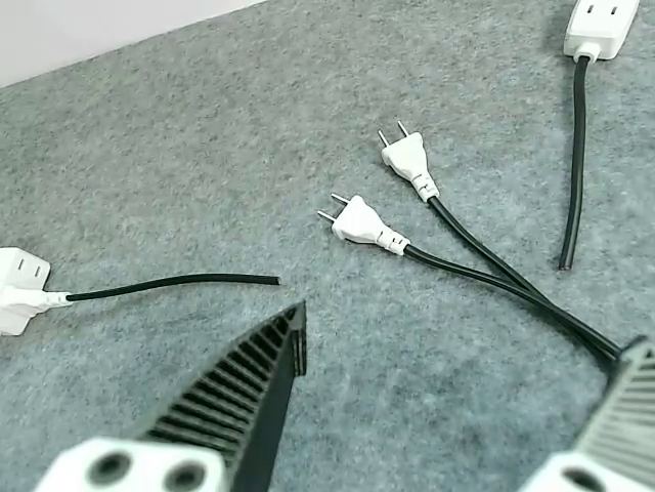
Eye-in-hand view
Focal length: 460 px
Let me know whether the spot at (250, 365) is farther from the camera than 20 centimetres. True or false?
False.
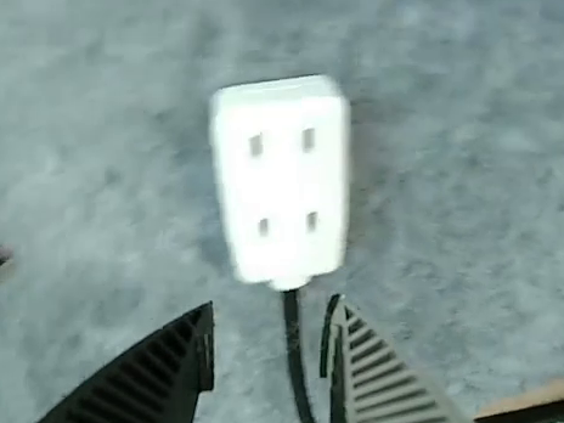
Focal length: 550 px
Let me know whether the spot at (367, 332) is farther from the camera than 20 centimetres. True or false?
False.
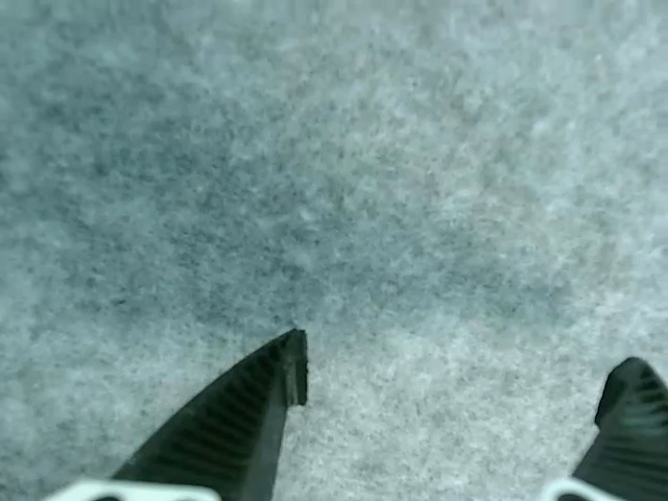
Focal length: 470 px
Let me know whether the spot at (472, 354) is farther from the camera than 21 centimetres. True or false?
False.
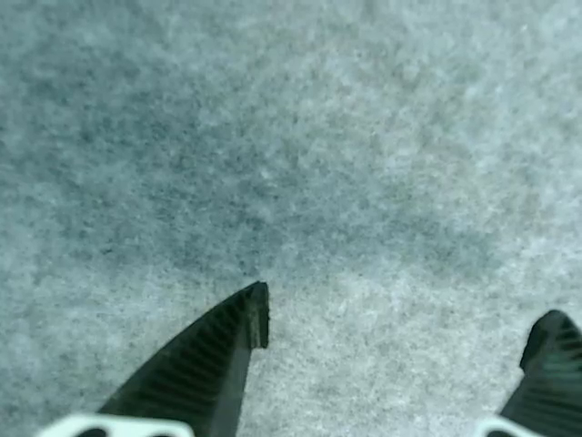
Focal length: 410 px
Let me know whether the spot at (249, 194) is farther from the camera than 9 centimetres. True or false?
True.
